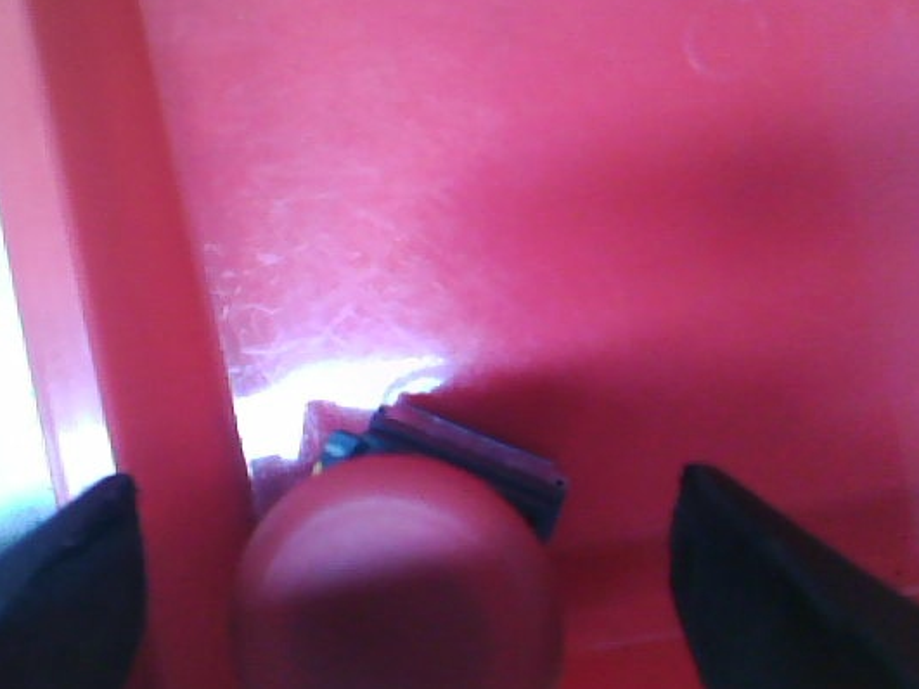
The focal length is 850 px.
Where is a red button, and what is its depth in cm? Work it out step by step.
Position in the image: (400, 592)
Opposite edges: (237, 596), (556, 596)
Size in the image = 556 - 237 = 319 px
Actual size ~ 3.7 cm
Distance from the camera = focal length * actual size / size in the image = 850 * 3.7 / 319 = 9.9 cm
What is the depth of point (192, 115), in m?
0.184
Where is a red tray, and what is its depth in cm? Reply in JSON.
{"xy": [585, 170], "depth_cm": 17.4}
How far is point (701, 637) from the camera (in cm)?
10.7
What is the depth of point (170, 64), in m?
0.185
